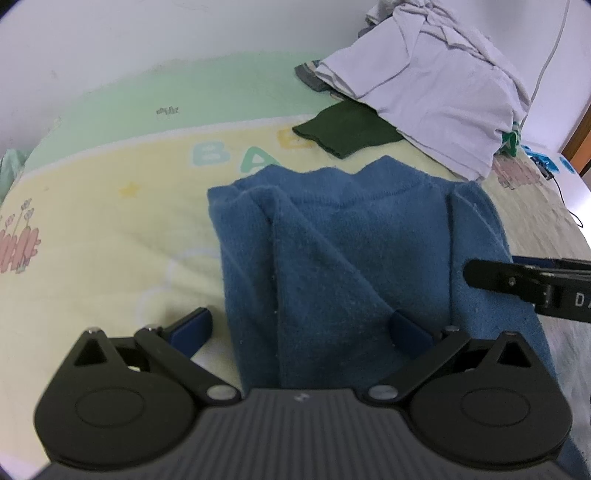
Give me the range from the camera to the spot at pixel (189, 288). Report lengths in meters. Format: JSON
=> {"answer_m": 0.163}
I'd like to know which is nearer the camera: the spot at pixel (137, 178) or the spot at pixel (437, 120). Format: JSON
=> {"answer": "spot at pixel (137, 178)"}
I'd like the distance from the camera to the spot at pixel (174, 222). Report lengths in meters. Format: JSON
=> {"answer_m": 0.190}
